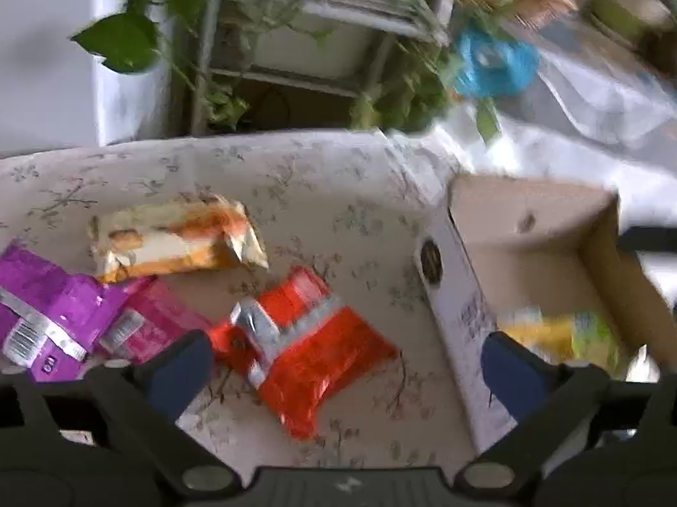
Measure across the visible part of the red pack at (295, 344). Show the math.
Physical size ≈ 7.6 cm
Endpoints: (250, 298), (340, 389)
Size in pixels = √((340 − 250)² + (389 − 298)²) = 128 px
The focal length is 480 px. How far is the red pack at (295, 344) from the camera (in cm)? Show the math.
Distance from the camera = focal length × physical size / size in pixels = 480 × 7.6 / 128 = 28.5 cm
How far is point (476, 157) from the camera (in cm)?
59.5
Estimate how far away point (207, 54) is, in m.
0.600
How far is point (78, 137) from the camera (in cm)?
38.2
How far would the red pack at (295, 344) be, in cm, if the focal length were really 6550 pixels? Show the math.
Distance from the camera = focal length × physical size / size in pixels = 6550 × 7.6 / 128 = 388.9 cm
